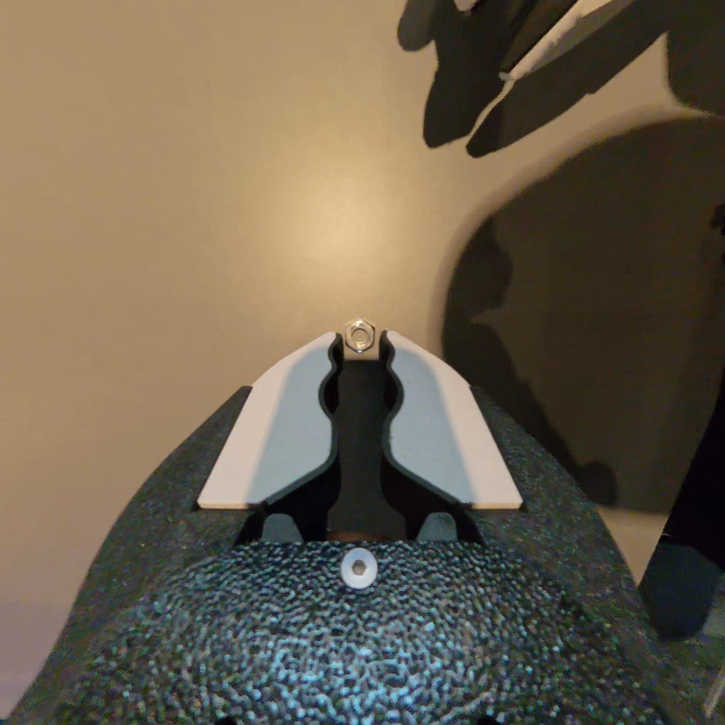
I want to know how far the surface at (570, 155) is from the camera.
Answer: 0.137 m
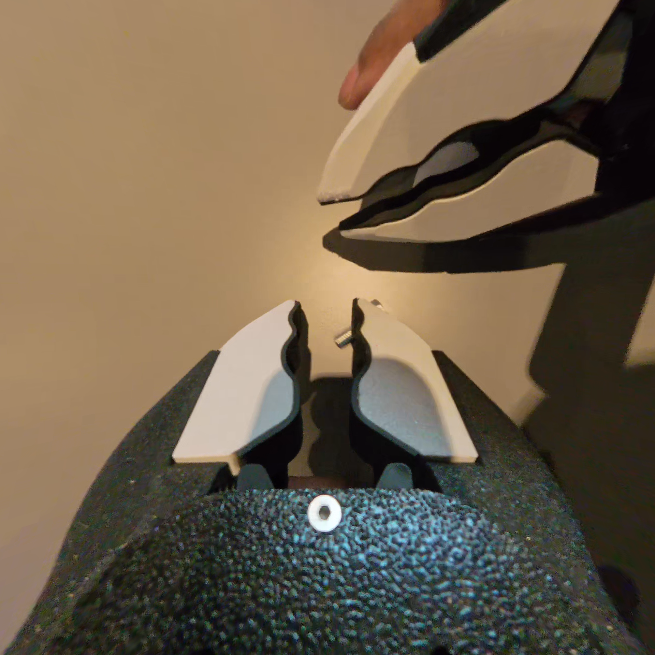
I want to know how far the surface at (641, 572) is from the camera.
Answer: 0.132 m
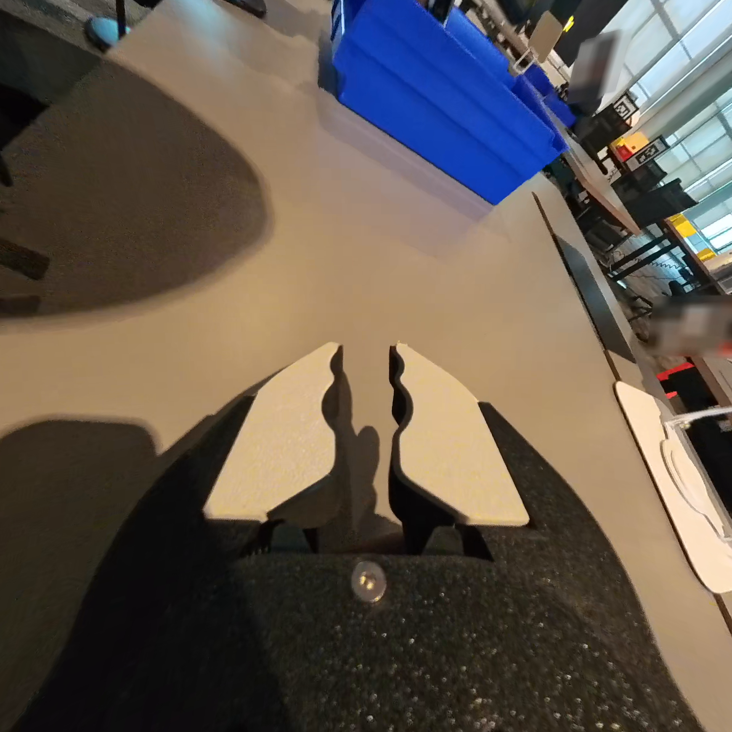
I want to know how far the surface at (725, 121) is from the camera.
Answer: 4.784 m
